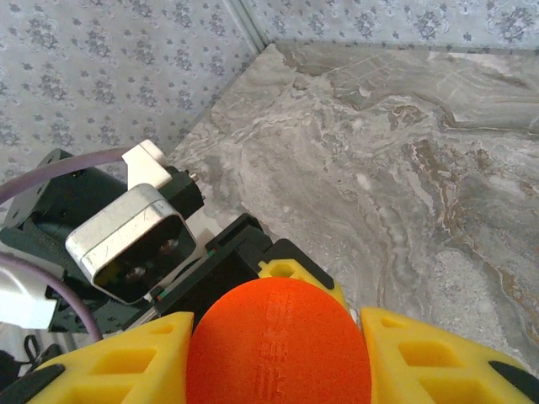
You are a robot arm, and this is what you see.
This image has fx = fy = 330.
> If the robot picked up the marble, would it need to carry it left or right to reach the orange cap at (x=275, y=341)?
left
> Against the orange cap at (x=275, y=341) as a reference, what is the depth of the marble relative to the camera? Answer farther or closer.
farther
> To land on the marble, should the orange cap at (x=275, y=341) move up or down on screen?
up
